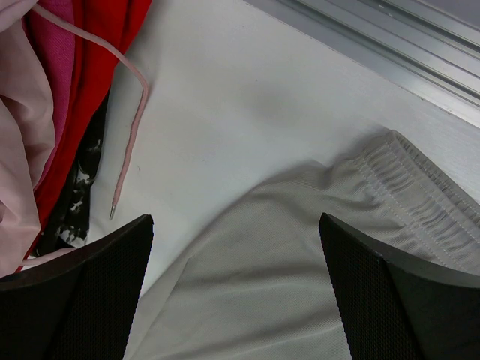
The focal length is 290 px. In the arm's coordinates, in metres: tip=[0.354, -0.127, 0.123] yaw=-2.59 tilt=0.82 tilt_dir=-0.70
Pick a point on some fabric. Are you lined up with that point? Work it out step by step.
Fabric: pixel (245, 294)
Going straight down, the gripper lands at: (276, 193)
Error right in the picture ≈ -0.029 m
Error up in the picture ≈ -0.095 m
Picture right, in the arm's axes = (cos(yaw), sin(yaw)) = (cos(-2.59), sin(-2.59)) = (-0.852, -0.524)
Picture up, in the arm's axes = (-sin(yaw), cos(yaw)) = (0.524, -0.852)
Move = error right × picture right + error up × picture up = -0.029 × (-0.852, -0.524) + (-0.095) × (0.524, -0.852) = (-0.025, 0.096) m
New position = tip + move = (0.354, -0.127) + (-0.025, 0.096) = (0.329, -0.031) m
Length of the move = √((-0.025)² + 0.096²) = 0.099 m
Lined up (within 0.02 m)? 0.099 ≥ 0.02, so no
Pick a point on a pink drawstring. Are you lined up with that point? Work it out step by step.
Pink drawstring: pixel (46, 14)
Going straight down, the gripper lands at: (276, 193)
Error right in the picture ≈ -0.119 m
Error up in the picture ≈ 0.119 m
Picture right, in the arm's axes = (cos(yaw), sin(yaw)) = (cos(-2.59), sin(-2.59)) = (-0.852, -0.524)
Picture up, in the arm's axes = (-sin(yaw), cos(yaw)) = (0.524, -0.852)
Move = error right × picture right + error up × picture up = -0.119 × (-0.852, -0.524) + 0.119 × (0.524, -0.852) = (0.164, -0.039) m
New position = tip + move = (0.354, -0.127) + (0.164, -0.039) = (0.518, -0.166) m
Length of the move = √(0.164² + (-0.039)²) = 0.169 m
Lined up (within 0.02 m)? 0.169 ≥ 0.02, so no
